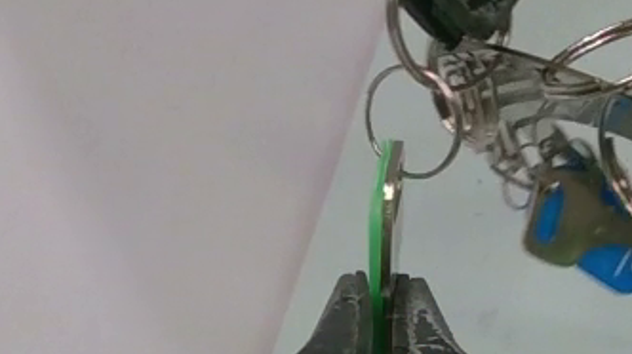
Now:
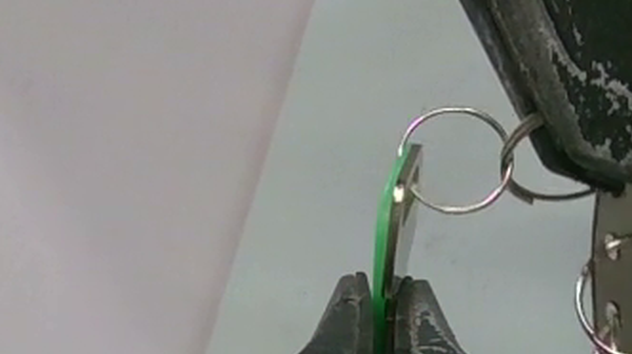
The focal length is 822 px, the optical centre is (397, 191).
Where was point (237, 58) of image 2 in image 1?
[292, 125]
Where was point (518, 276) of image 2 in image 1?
out of view
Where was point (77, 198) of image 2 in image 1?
[134, 259]
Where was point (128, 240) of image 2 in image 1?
[181, 301]
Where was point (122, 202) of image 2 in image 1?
[177, 263]
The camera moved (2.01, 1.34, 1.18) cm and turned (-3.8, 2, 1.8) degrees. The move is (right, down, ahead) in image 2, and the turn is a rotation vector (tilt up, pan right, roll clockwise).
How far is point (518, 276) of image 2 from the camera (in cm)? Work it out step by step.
Match in image 1: out of view, so can't triangulate
Estimated depth ≈ 50.8 cm
